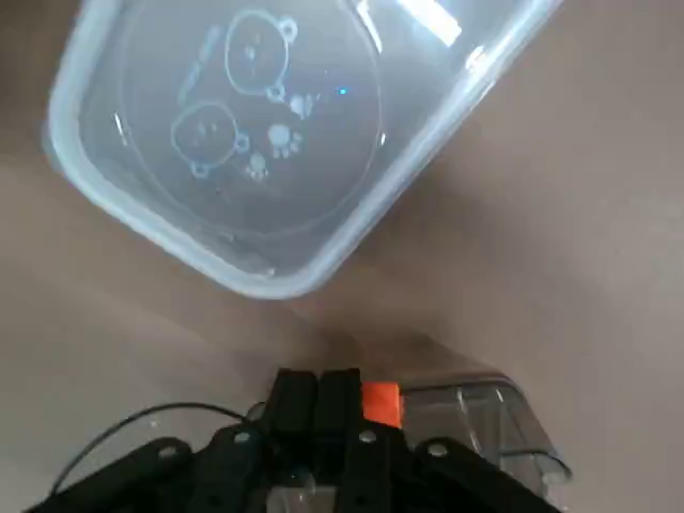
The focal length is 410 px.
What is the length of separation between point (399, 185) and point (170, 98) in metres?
0.084

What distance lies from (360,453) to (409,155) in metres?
0.097

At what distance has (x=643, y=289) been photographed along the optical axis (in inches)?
6.48

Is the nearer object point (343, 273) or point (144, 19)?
point (144, 19)

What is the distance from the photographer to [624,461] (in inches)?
8.09

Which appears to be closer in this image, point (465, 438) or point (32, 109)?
point (32, 109)

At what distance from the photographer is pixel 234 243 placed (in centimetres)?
16.1

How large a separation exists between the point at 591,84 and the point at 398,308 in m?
0.104

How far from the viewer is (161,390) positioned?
0.196 meters

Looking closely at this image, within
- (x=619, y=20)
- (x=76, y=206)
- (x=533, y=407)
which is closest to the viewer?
(x=619, y=20)

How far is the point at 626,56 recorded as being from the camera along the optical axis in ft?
0.428

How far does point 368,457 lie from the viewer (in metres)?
0.092

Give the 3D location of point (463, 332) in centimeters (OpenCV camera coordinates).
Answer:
(5.0, 3.1, 17.6)

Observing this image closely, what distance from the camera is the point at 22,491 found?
0.229 m

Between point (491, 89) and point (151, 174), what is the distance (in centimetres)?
12.3

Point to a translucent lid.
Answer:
(279, 140)

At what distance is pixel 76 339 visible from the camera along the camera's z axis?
7.24 inches

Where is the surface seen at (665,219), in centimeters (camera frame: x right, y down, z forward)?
(11.9, -1.5, 15.2)
